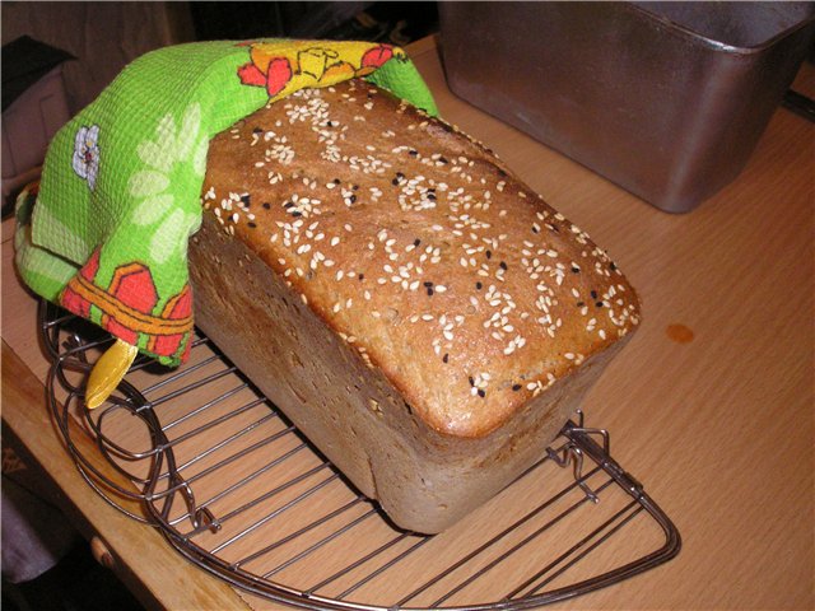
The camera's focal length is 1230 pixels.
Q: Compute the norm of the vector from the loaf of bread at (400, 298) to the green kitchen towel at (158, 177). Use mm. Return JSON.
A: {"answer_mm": 107}
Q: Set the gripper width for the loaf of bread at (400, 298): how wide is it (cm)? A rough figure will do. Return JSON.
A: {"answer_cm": 13}
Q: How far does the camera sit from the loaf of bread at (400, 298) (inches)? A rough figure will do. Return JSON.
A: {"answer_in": 18}
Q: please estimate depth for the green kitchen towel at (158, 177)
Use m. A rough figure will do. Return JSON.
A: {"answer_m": 0.48}
